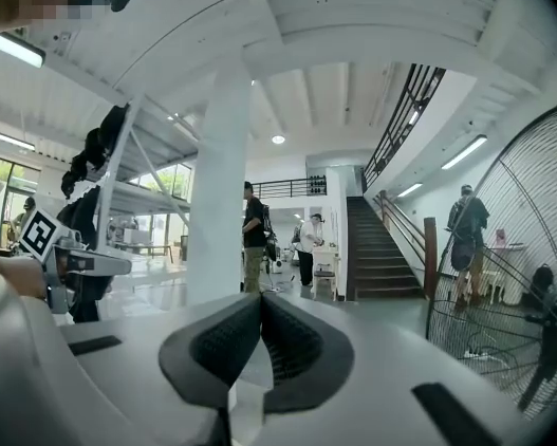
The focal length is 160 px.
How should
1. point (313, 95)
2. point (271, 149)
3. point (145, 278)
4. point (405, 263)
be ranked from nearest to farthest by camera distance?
point (145, 278)
point (405, 263)
point (313, 95)
point (271, 149)

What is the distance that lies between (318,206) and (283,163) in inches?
98.92

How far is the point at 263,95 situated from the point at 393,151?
436.6 centimetres

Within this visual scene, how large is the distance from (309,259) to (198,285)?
9.103 feet

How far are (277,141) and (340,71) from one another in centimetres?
339.9

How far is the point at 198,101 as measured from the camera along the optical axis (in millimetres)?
1236

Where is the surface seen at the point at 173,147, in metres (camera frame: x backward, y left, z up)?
(-0.929, 0.751, 0.539)

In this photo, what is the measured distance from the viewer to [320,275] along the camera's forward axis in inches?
98.06

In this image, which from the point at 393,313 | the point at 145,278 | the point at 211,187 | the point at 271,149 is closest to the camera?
the point at 145,278

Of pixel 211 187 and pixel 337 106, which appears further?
pixel 337 106

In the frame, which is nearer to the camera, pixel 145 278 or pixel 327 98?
pixel 145 278

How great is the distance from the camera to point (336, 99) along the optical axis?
4888mm

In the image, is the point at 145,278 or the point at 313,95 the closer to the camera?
the point at 145,278

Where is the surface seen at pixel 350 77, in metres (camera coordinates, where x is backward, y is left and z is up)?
(-3.841, -2.503, 4.724)

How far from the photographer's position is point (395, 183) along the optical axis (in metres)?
3.657

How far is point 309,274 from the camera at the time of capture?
3.332 meters

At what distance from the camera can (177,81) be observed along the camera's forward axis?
3.637 feet

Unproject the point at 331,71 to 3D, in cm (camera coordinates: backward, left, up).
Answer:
(-370.9, -180.7, 477.4)

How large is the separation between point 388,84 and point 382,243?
5237 millimetres

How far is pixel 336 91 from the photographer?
4.496 meters

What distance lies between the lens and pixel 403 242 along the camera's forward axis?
3.219 meters

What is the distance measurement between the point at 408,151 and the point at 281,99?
465.0 cm

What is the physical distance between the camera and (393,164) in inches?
126.80
